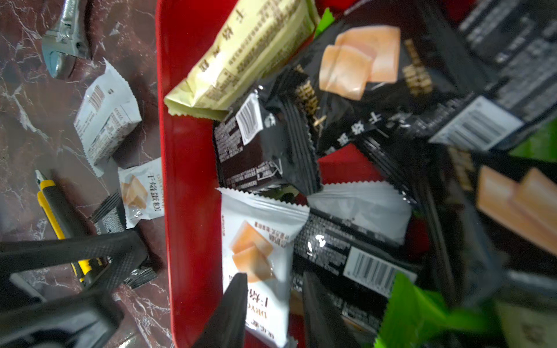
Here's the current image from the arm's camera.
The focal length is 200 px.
Q1. Toward the boxed white-orange packet @ column 256, row 235: must the black packet @ column 109, row 218 shift left or right in the frame?
A1. right

Q2. which way do i move the gripper sideways to line up with the white packet @ column 105, row 114?
A2. left

Q3. The loose white-orange packet @ column 141, row 193: which way does the boxed white-orange packet @ column 256, row 235 have to move to get there, right or left?
A3. left

Q4. If the robot picked up the black packet @ column 109, row 218, which way would it have to carry it in the image to reach the white packet @ column 105, row 114, down or up?
A4. up

Q5. camera-relative depth of the boxed white-orange packet @ column 256, row 235 versus the loose white-orange packet @ column 141, row 193: farther or closer?
A5. closer

Q6. Can you tell whether the boxed white-orange packet @ column 256, row 235 is farther from the camera or closer to it than the white packet @ column 105, row 114?
A6. closer

Q7. Can you tell whether the black packet @ column 109, row 218 is farther from the camera or closer to it than the boxed white-orange packet @ column 256, row 235?
A7. farther

